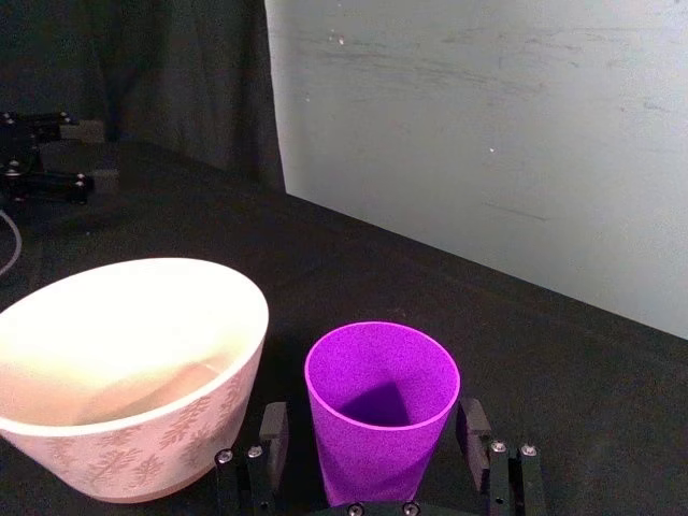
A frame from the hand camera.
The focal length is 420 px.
Point [529, 225]: how much farther than the cup at [383, 387]?
[A] 92.7 centimetres
[B] 378.9 centimetres
[C] 45.8 centimetres
[D] 187.4 centimetres
=> C
which is deeper point [371, 41] or point [395, 362]
[A] point [371, 41]
[B] point [395, 362]
=> A
Along the viewing direction, how far away is point [644, 31]?
[A] 50.2 centimetres
[B] 95.8 centimetres
[C] 182.8 centimetres
=> A
